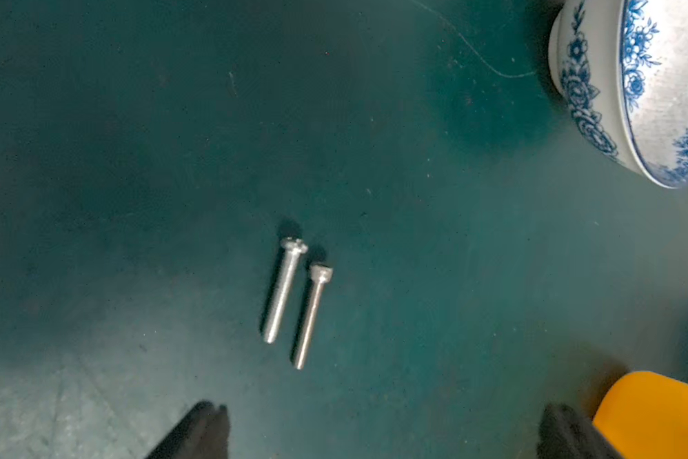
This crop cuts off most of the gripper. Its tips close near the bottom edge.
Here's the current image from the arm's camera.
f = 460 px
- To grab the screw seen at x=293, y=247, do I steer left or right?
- From the hand's current position, the screw seen at x=293, y=247 is to the left.
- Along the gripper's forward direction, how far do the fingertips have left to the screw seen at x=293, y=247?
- The axial distance from the jaws to the screw seen at x=293, y=247 is 6.4 centimeters.
